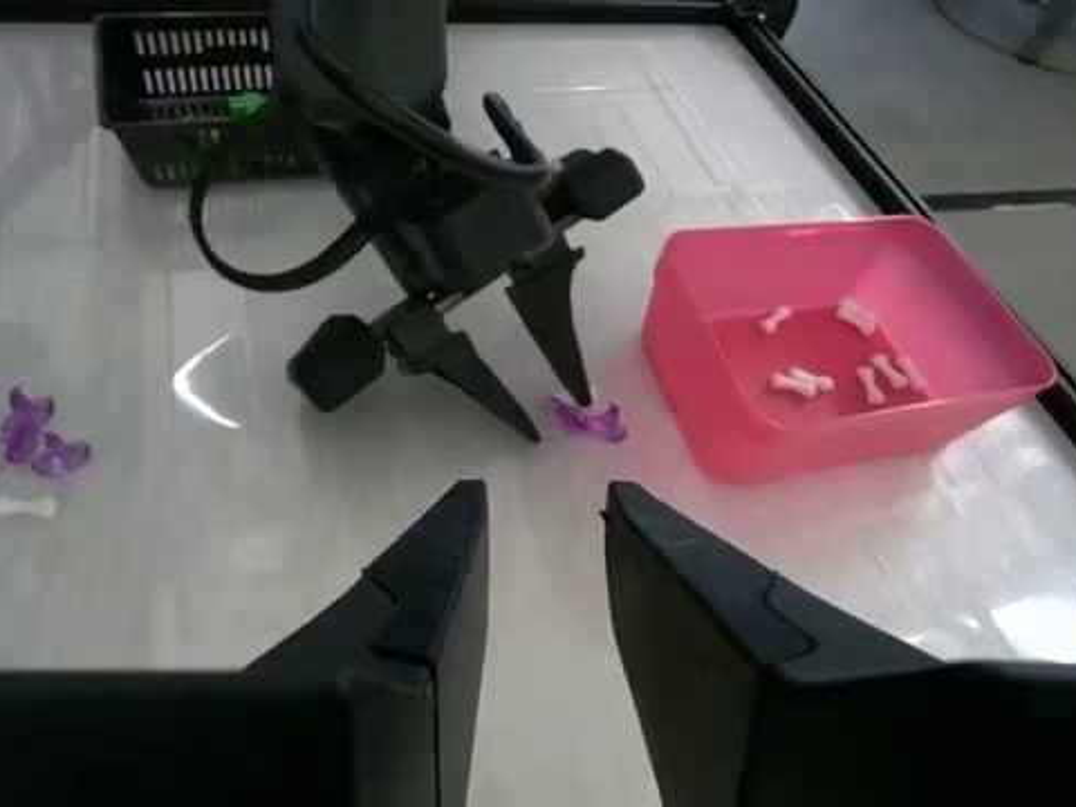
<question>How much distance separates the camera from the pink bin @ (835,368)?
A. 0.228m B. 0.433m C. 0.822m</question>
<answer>B</answer>
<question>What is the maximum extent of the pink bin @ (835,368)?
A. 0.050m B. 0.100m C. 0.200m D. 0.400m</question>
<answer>C</answer>
